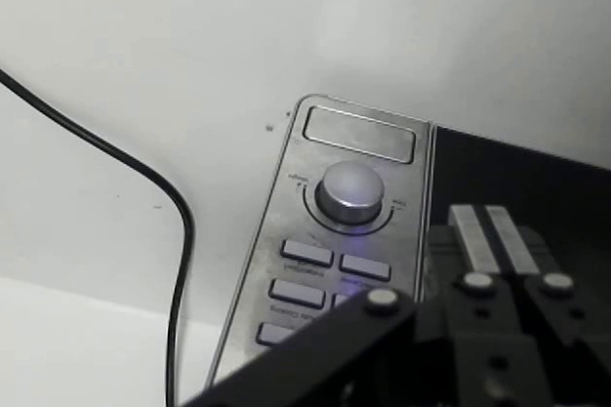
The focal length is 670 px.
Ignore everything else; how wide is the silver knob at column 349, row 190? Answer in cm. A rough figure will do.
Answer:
That'd be about 3 centimetres.
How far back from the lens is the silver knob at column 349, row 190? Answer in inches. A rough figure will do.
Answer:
It's 12 inches away.
